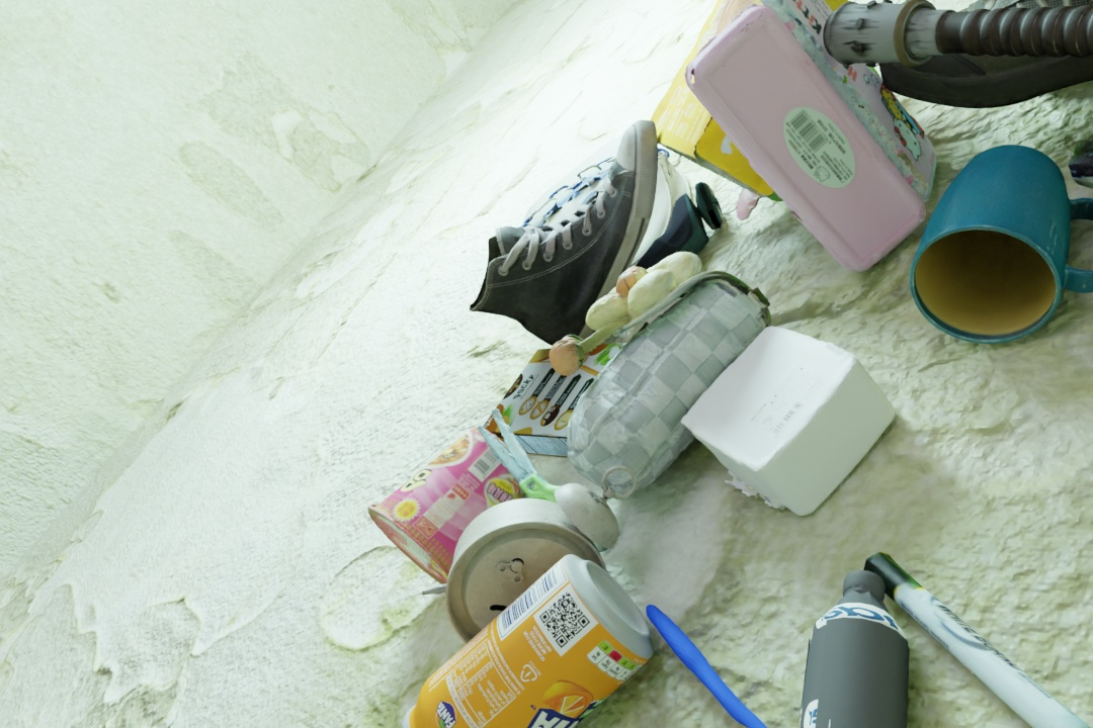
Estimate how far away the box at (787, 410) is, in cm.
59.0
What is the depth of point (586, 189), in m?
0.95
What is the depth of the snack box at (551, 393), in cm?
81.3
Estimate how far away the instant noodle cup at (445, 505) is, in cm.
76.6
